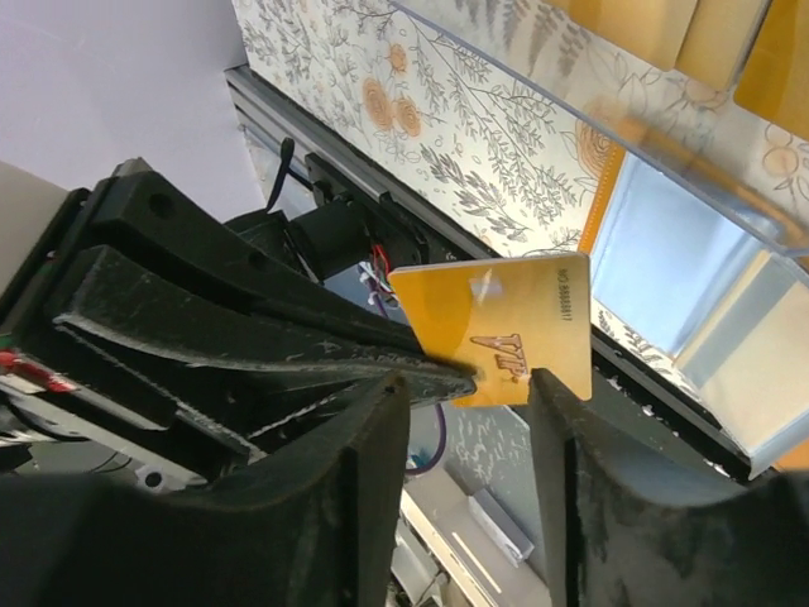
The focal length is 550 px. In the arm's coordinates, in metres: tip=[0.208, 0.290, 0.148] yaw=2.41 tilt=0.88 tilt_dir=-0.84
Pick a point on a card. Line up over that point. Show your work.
Card: pixel (498, 310)
Spot straight below the gripper: (553, 321)
Gap right in the image ≈ -0.012 m
Gap up in the image ≈ 0.004 m
Image right, in the arm's axes = (cos(yaw), sin(yaw)) = (cos(2.41), sin(2.41)) = (-0.744, 0.668)
Image up, in the arm's axes = (-sin(yaw), cos(yaw)) = (-0.668, -0.744)
Move = gap right · image right + gap up · image up = -0.012 · (-0.744, 0.668) + 0.004 · (-0.668, -0.744) = (0.006, -0.011) m
Goal = tip + move = (0.208, 0.290) + (0.006, -0.011) = (0.214, 0.279) m
Distance to move = √(0.006² + (-0.011)²) = 0.013 m
Lined up to begin with (within 0.02 m)? 0.013 < 0.02, so yes
